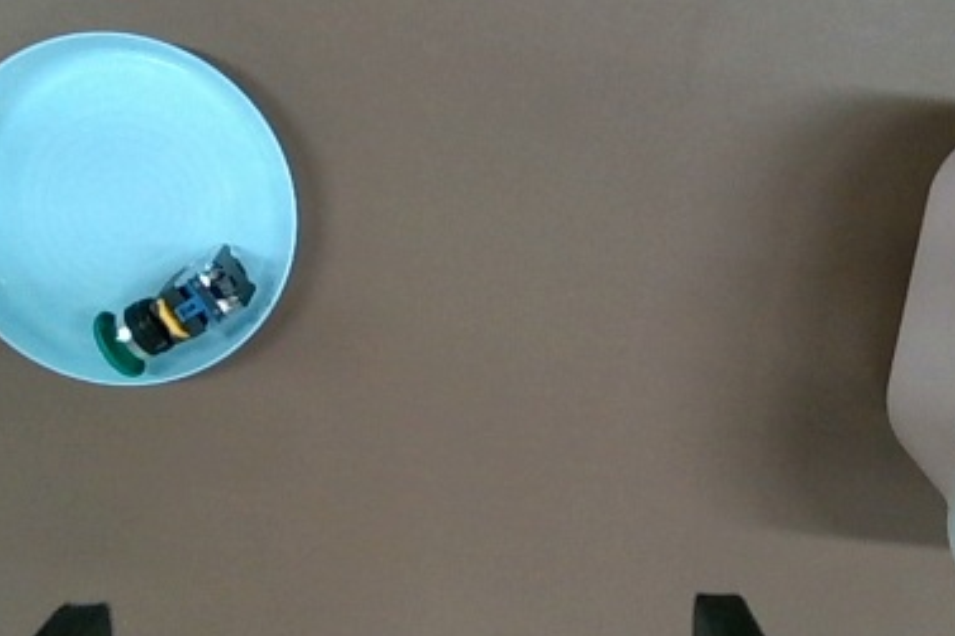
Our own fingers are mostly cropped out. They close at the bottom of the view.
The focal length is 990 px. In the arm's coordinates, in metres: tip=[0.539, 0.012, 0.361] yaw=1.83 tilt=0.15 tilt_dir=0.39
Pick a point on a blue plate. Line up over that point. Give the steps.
Blue plate: at (105, 158)
Spot straight below the gripper: (438, 200)
Error right in the image ≈ -0.174 m
Error up in the image ≈ 0.027 m
Image right, in the arm's axes = (cos(yaw), sin(yaw)) = (cos(1.83), sin(1.83)) = (-0.256, 0.967)
Image up, in the arm's axes = (-sin(yaw), cos(yaw)) = (-0.967, -0.256)
Move = error right × image right + error up × image up = -0.174 × (-0.256, 0.967) + 0.027 × (-0.967, -0.256) = (0.018, -0.175) m
Goal = tip + move = (0.539, 0.012) + (0.018, -0.175) = (0.557, -0.163) m
Distance to move = √(0.018² + (-0.175)²) = 0.176 m
Lined up already (within 0.02 m)? 0.176 ≥ 0.02, so no
